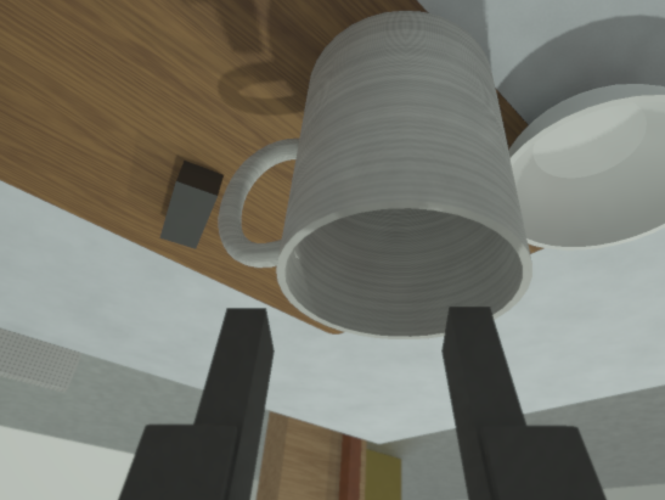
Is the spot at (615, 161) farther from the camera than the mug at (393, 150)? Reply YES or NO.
YES
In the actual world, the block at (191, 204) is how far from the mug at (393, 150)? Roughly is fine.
170 mm
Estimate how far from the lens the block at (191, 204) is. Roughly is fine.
281 mm
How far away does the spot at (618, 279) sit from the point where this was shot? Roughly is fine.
340 mm
